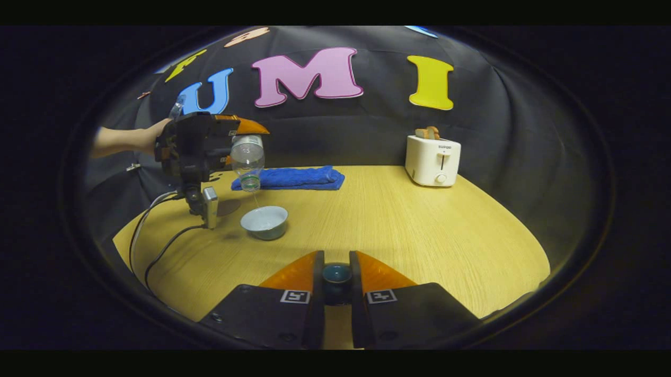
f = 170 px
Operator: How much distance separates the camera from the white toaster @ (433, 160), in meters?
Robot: 0.409 m
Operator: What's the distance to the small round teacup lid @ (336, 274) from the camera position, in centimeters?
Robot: 10.7 cm
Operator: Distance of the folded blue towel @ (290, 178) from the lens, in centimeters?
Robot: 52.3 cm
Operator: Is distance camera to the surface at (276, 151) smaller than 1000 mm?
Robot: yes
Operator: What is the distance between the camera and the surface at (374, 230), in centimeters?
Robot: 29.7 cm
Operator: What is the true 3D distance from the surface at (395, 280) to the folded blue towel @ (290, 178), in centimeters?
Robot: 48.0 cm
